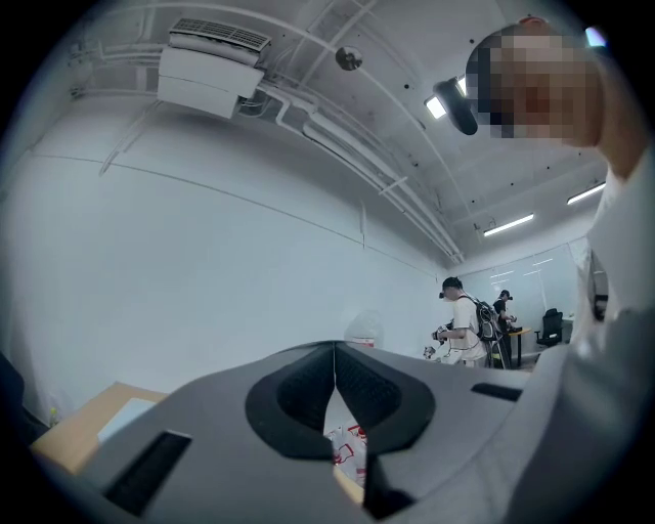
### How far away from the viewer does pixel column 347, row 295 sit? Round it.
approximately 142 cm

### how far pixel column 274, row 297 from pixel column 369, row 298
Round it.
approximately 99 cm

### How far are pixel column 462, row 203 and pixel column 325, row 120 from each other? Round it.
approximately 368 cm

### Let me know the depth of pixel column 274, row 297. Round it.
approximately 103 cm

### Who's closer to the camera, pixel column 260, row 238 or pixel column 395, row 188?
pixel column 260, row 238

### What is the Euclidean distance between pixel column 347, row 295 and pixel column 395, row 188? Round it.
approximately 144 cm

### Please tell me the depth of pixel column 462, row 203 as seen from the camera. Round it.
approximately 286 cm

